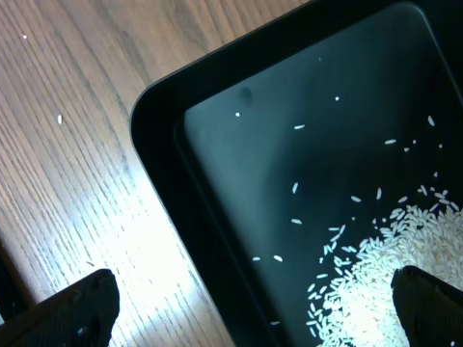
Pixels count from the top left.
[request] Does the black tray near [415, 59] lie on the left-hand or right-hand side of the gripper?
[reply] right
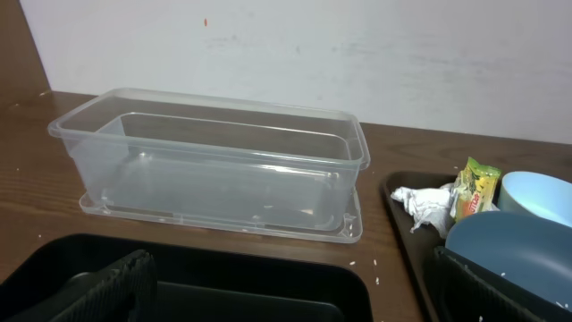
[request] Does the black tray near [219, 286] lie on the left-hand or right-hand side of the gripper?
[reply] left
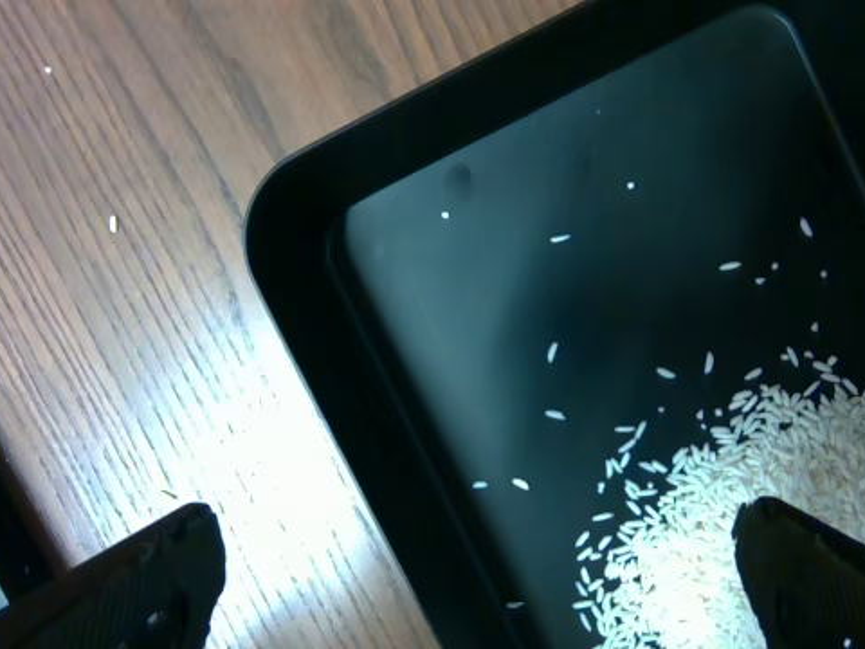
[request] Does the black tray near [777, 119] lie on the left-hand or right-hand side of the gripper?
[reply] right
